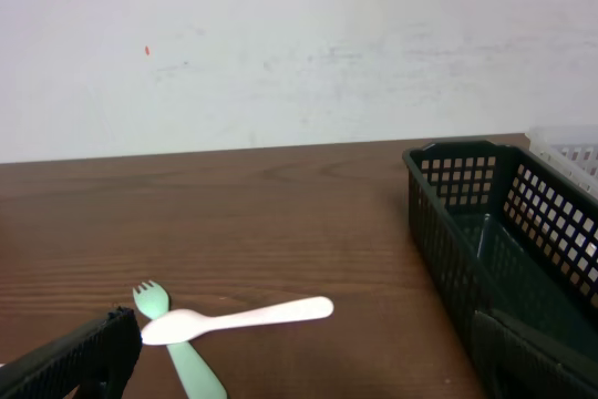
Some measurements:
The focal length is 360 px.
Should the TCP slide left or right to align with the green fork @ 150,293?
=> To center on the green fork @ 150,293, the arm must translate left.
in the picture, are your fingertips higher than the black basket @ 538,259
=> No.
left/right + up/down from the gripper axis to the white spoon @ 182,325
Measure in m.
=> The in-plane displacement from the gripper axis to the white spoon @ 182,325 amounts to 0.098 metres to the left and 0.148 metres down.
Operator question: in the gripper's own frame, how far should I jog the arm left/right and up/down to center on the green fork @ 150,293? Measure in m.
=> The sideways and vertical offset from the gripper's axis to the green fork @ 150,293 is 0.137 metres to the left and 0.145 metres down.
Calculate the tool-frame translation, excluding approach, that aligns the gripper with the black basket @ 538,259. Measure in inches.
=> The alignment correction needed for the black basket @ 538,259 in gripper coordinates is 8.7 inches to the right and 4.9 inches down.
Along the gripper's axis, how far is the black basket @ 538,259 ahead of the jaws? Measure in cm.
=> The fingertips would come level with the black basket @ 538,259 after a forward move of 20.4 centimetres.
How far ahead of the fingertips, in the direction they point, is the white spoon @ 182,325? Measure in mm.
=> Depth-wise, along the approach, the white spoon @ 182,325 lies in front of the fingers by 147 millimetres.
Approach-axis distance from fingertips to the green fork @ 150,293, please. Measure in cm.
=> Counting only the direction the gripper points, the green fork @ 150,293 is ahead of the jaw tips by 18.2 centimetres.
